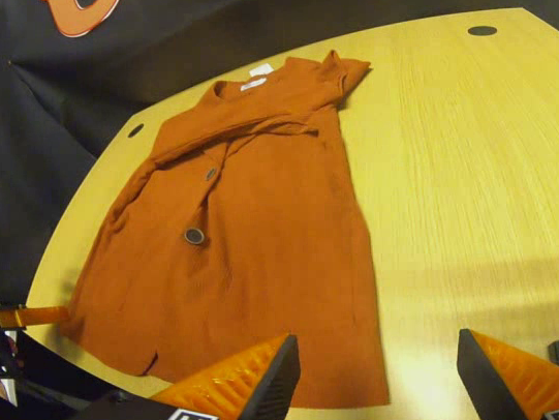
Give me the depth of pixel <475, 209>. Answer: 24 cm
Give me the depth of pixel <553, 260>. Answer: 18 cm
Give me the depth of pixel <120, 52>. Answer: 73 cm
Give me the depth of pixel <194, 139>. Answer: 54 cm
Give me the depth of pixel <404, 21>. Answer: 59 cm
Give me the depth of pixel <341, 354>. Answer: 22 cm
